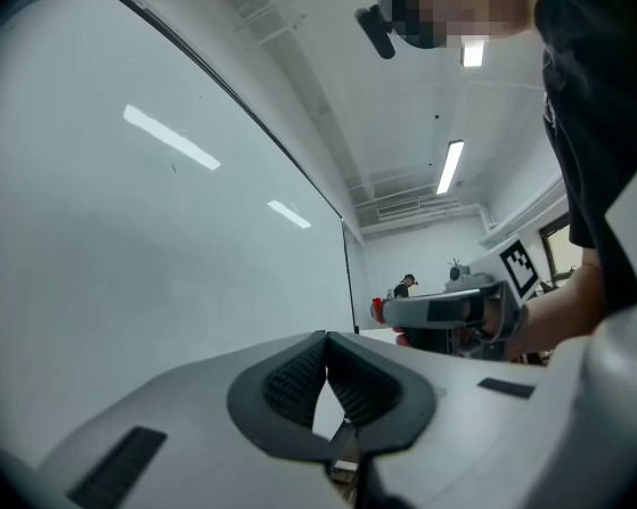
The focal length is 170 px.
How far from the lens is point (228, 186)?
0.272 meters

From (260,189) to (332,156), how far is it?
2.755m

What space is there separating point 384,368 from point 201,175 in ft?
1.029

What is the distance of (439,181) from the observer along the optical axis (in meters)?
2.324

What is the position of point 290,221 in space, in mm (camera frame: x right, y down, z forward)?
(-75, -87, 443)

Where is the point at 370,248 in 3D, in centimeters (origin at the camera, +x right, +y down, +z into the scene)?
(125.9, -13.3, 401.5)

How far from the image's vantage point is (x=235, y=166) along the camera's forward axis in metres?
0.291

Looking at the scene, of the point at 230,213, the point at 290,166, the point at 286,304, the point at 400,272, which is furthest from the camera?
the point at 400,272

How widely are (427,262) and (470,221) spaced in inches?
58.85

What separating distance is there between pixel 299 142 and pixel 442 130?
2309mm

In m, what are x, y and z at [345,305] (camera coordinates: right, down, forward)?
(0.119, 0.226, 0.734)

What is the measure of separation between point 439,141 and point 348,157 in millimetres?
1600

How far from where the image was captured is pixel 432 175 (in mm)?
2968

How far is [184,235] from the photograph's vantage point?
194mm

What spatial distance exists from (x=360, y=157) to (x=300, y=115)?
4.200 ft

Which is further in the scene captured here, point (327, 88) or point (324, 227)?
point (327, 88)

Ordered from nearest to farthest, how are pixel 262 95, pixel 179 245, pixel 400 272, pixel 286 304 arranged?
1. pixel 179 245
2. pixel 286 304
3. pixel 262 95
4. pixel 400 272

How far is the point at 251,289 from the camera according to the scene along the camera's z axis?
0.289 metres

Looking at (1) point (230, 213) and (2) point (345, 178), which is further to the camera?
(2) point (345, 178)

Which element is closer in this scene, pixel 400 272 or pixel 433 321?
pixel 433 321

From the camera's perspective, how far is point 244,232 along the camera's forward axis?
0.969ft

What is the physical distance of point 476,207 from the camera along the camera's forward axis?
9.431 ft

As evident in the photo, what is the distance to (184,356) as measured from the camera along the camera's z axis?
162 mm
